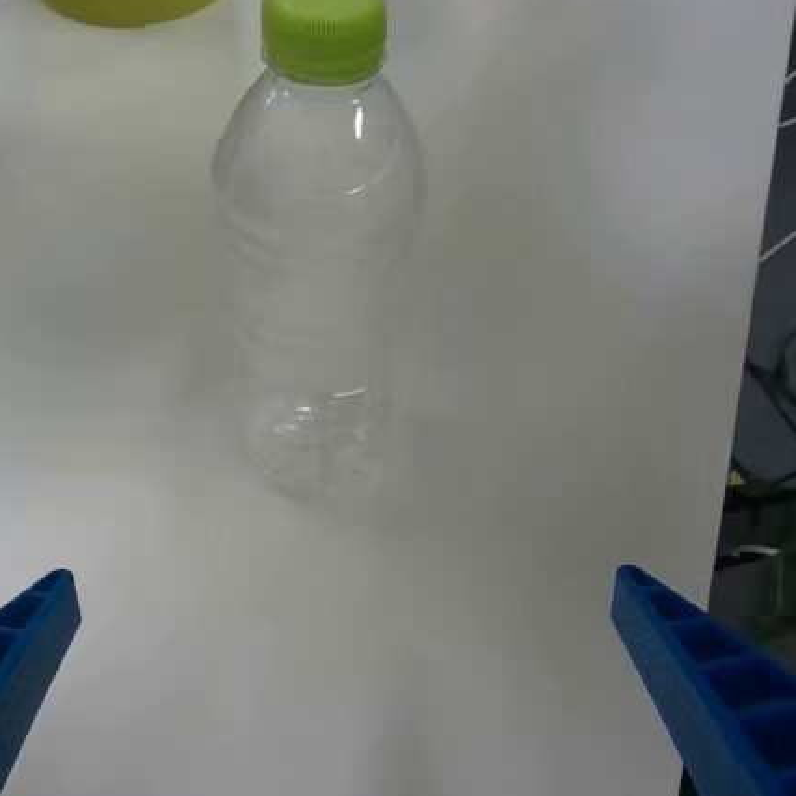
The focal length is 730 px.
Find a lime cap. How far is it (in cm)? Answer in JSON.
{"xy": [324, 25], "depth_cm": 17.1}
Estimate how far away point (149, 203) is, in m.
0.441
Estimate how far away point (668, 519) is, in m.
0.332
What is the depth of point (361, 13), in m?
0.175
